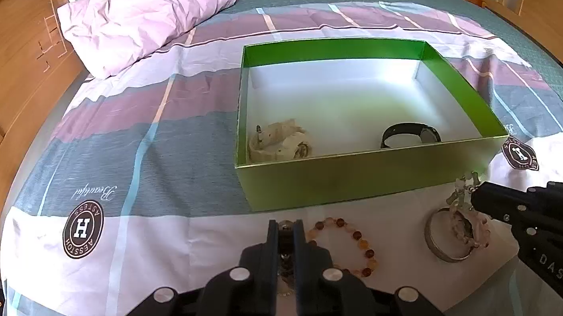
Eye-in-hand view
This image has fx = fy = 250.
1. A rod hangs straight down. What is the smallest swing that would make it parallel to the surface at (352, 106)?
89°
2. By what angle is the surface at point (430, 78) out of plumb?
2°
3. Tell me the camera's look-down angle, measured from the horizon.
51°
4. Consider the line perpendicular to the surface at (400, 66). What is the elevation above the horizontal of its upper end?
4°
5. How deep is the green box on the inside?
2.7 inches
